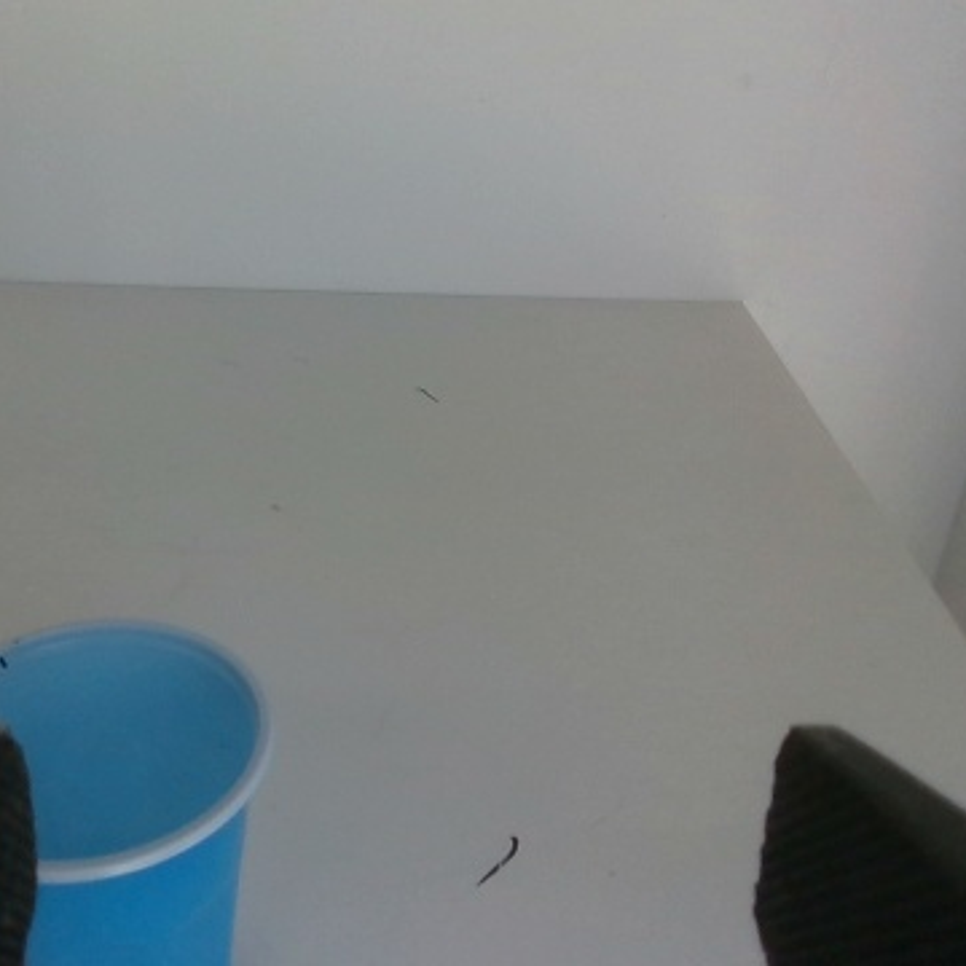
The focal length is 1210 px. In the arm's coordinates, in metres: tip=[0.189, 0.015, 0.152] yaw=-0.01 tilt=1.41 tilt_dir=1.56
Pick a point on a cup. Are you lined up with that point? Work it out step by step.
Cup: pixel (130, 707)
Going straight down, the gripper lands: below the image
Offset right in the image ≈ -0.053 m
Offset up in the image ≈ 0.126 m
Image right, in the arm's axes = (cos(yaw), sin(yaw)) = (cos(-0.01), sin(-0.01)) = (1.000, -0.010)
Image up, in the arm's axes = (-sin(yaw), cos(yaw)) = (0.010, 1.000)
Move = offset right * image right + offset up * image up = -0.053 * (1.000, -0.010) + 0.126 * (0.010, 1.000) = (-0.052, 0.127) m
Target = tip + move = (0.189, 0.015) + (-0.052, 0.127) = (0.137, 0.142) m
Distance to move = sqrt((-0.052)^2 + 0.127^2) = 0.137 m
Lined up (within 0.02 m)? 0.137 >= 0.02, so no
